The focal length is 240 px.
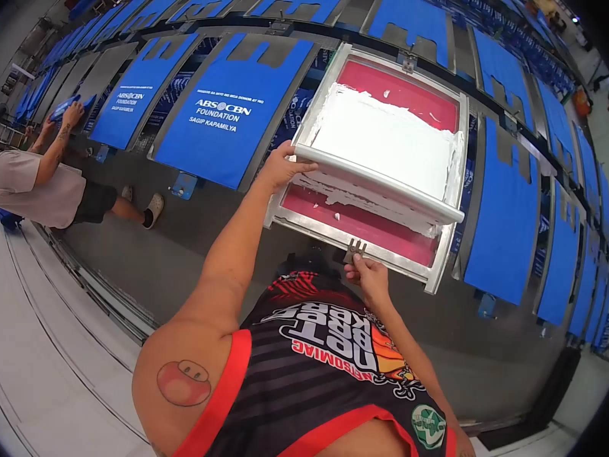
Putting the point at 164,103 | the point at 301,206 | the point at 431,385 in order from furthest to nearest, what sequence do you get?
the point at 164,103, the point at 301,206, the point at 431,385

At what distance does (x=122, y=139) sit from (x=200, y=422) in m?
0.95

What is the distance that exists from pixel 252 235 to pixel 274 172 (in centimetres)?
13.4

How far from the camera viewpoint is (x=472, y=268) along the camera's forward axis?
541mm

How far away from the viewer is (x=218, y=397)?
0.13 m

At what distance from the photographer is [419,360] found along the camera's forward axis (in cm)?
35.8

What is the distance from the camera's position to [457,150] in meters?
0.56

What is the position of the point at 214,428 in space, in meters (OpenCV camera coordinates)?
(-0.062, 0.144, 0.112)

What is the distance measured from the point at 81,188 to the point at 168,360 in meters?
1.20

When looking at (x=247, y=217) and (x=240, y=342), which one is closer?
(x=240, y=342)

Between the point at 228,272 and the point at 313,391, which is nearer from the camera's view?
the point at 313,391

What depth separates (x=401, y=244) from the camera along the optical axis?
0.55 meters

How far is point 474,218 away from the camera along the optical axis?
0.57 metres

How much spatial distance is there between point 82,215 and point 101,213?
0.468ft

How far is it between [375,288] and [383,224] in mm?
180

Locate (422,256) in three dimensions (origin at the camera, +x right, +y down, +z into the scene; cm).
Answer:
(30.7, 7.0, 54.7)

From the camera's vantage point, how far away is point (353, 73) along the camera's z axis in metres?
0.62

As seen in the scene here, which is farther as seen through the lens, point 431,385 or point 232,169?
point 232,169

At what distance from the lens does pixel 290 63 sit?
2.071 ft

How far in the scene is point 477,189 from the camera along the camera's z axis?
0.58 m

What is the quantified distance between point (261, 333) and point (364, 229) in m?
0.40

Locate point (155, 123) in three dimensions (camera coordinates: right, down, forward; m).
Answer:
(-1.228, -0.888, 1.518)

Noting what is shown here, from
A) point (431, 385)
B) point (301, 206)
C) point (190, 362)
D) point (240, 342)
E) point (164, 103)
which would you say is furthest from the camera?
point (164, 103)
